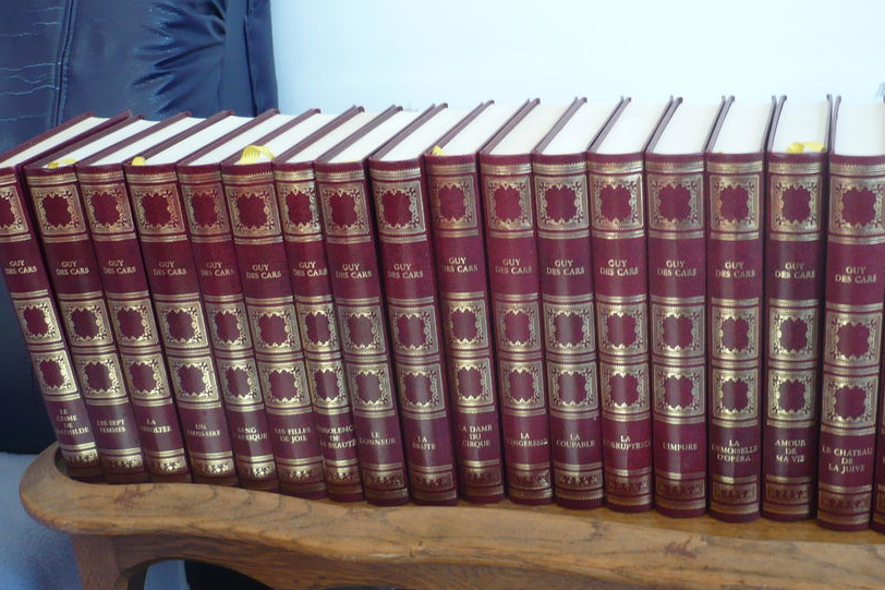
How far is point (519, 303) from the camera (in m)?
0.634
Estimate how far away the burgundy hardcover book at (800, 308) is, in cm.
63.0
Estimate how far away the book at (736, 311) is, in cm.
63.0
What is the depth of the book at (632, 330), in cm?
64.5
